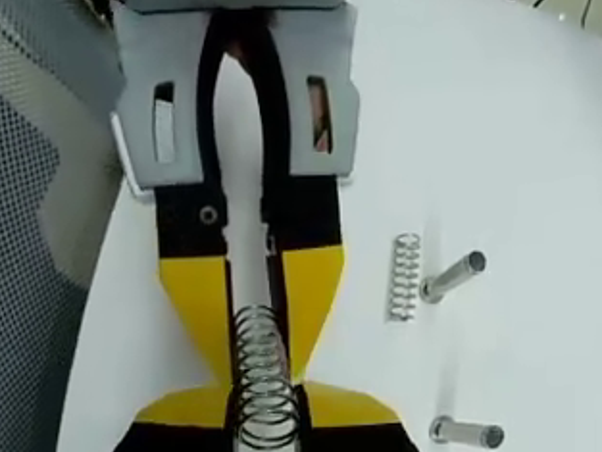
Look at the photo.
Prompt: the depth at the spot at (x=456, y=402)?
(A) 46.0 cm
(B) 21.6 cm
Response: B

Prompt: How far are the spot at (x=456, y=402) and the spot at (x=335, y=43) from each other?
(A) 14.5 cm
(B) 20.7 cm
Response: B

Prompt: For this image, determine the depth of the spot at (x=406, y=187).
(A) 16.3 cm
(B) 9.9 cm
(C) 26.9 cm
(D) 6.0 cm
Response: C

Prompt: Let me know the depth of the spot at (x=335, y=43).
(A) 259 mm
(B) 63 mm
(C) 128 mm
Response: C

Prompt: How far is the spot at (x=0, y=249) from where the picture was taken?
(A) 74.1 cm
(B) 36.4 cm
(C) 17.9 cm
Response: C

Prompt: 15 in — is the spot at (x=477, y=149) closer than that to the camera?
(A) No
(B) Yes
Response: B

